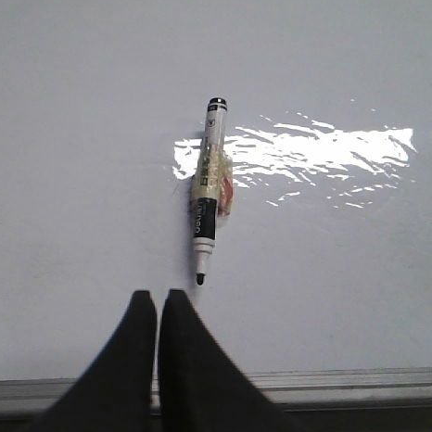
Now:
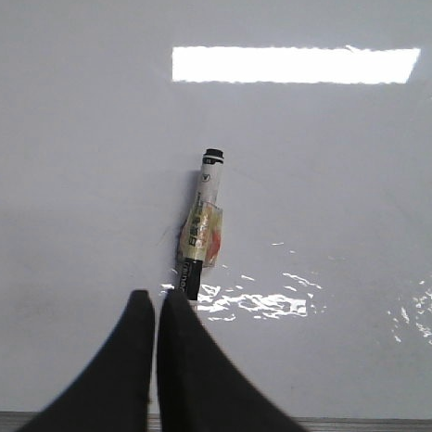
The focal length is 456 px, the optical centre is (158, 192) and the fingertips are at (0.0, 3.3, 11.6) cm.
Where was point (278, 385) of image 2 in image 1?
[315, 335]
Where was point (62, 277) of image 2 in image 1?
[73, 235]
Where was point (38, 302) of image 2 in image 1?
[49, 261]
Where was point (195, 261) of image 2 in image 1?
[209, 200]
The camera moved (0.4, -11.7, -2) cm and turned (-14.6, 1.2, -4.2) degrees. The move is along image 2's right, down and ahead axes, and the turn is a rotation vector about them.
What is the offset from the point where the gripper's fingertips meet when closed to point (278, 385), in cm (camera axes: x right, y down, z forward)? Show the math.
Same point in image 1: (315, 335)
Lens distortion: small
Without the rotation = (315, 335) rotated by (14.6, -1.2, 4.2) degrees = (291, 224)
Parallax in y = 224 - 385 = -161 px
Pixels from centre = 224 - 192 = 32 px
Depth = (focal length · move down - pixels from centre · move ahead) / parallax = (456 · (-11.7) - 32 · (-2)) / (-161) = (-5335.2 - (-64)) / (-161) = -5271.2 / (-161) = 32.7 cm
Right of the camera ≈ 8.6 cm
Down from the camera ≈ 13.7 cm
From the fingertips = (right, down, depth) - fingertips = (8.6, 13.7, 32.7) - (0.0, 3.3, 11.6) = (8.6, 10.4, 21.1) cm
Between the fingers? no
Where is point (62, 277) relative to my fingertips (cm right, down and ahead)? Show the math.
Same point in image 1: (73, 235)
Lens distortion: small
Without the rotation = (73, 235) rotated by (14.6, -1.2, 4.2) degrees = (63, 111)
Parallax in y = 111 - 277 = -166 px
Pixels from centre = 111 - 192 = -81 px
Depth = (focal length · move down - pixels from centre · move ahead) / parallax = (456 · (-11.7) - (-81) · (-2)) / (-166) = (-5335.2 - 162) / (-166) = -5497.2 / (-166) = 33.1 cm
Right of the camera = (x - centre x) · depth / focal length = (62 - 158) · 33.1 / 456 = -7.0 cm
Down from the camera = (y - centre y) · depth / focal length = (277 - 192) · 33.1 / 456 = 6.2 cm
From the fingertips = (right, down, depth) - fingertips = (-7.0, 6.2, 33.1) - (0.0, 3.3, 11.6) = (-7.0, 2.9, 21.5) cm
Between the fingers? no
